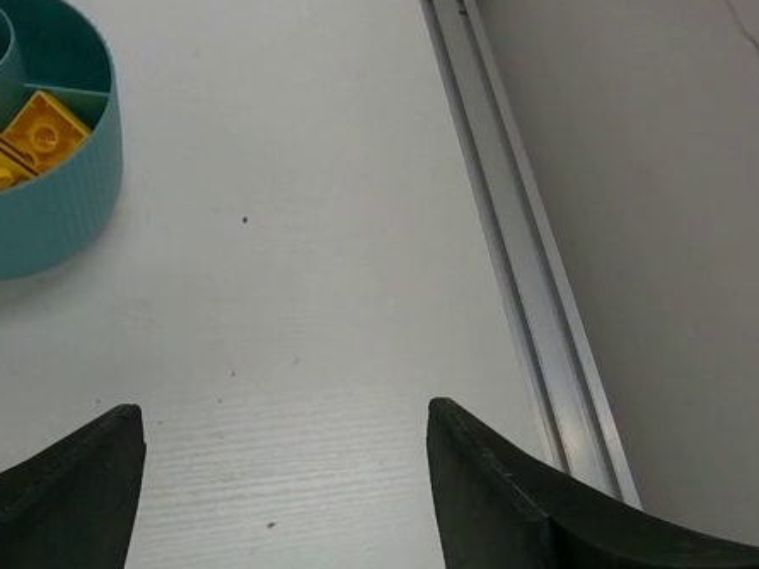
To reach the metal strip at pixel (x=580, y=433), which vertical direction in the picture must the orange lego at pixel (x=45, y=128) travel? down
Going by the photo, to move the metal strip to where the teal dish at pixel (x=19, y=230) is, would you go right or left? left
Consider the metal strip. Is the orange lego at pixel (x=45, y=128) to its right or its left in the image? left
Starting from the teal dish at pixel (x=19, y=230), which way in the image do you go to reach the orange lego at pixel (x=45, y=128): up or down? up
